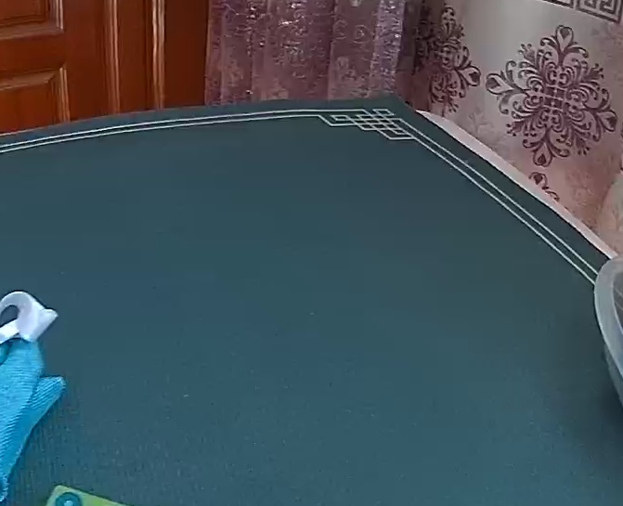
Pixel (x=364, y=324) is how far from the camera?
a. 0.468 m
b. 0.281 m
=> b.
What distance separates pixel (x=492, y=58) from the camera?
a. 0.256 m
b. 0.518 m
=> b.
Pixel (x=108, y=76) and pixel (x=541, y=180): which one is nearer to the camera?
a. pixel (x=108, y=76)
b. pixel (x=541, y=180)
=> b.
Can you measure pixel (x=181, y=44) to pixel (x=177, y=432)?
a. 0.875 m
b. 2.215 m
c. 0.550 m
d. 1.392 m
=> a.
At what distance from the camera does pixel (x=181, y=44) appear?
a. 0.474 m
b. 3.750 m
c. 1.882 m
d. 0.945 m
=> d.
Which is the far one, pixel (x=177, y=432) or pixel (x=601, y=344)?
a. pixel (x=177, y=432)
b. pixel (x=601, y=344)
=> b.
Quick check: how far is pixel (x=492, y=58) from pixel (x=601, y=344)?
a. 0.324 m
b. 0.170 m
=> a.
